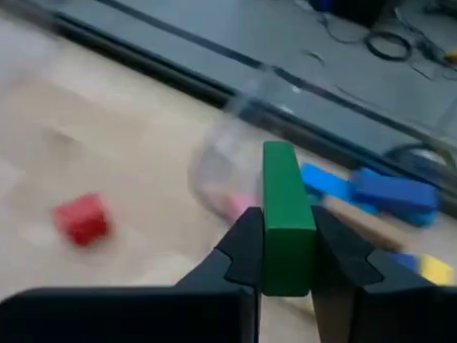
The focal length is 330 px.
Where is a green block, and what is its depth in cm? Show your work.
Pixel: (284, 197)
Edge pixels: (264, 218), (312, 218)
Apparent span = 312 - 264 = 48 px
Actual span ≈ 1.4 cm
Distance from the camera = focal length · actual span / apparent span = 330 · 1.4 / 48 = 9.6 cm
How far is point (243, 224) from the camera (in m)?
0.09
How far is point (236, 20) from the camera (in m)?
1.98
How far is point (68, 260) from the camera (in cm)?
24.8
